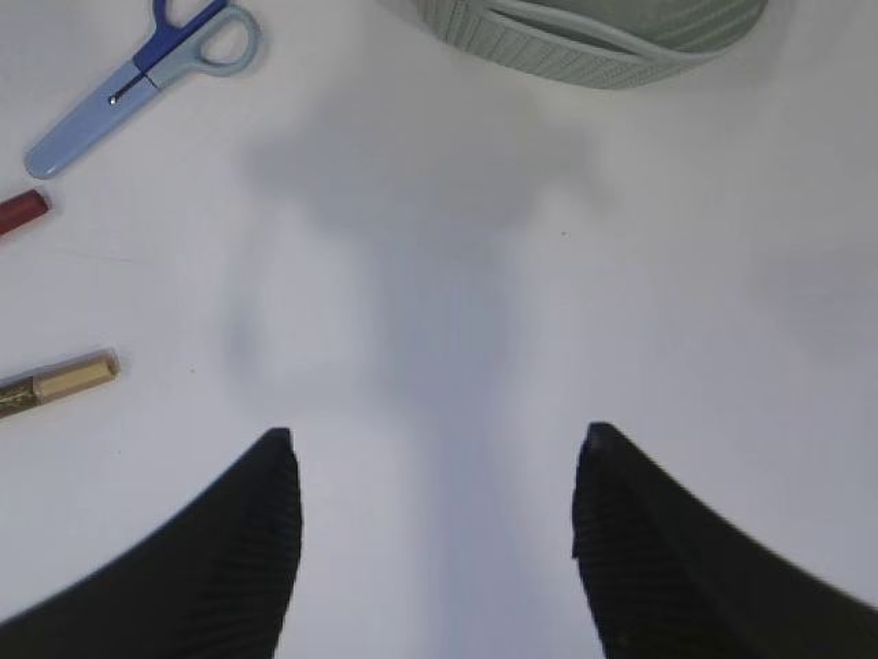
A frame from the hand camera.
Q: The pen holder located at (605, 44) would vanish from the frame earliest under a pan in which direction, left or right?
[A] right
[B] left
A: B
Q: Were the photo reflected across its vertical midline, where would the blue scissors handle located at (169, 35) end up, right or left?
[A] left
[B] right
A: B
Q: One statement says the pen holder located at (605, 44) is right of the image centre; another says it is left. Which should be accepted, the first or the second?
[A] the second
[B] the first
A: B
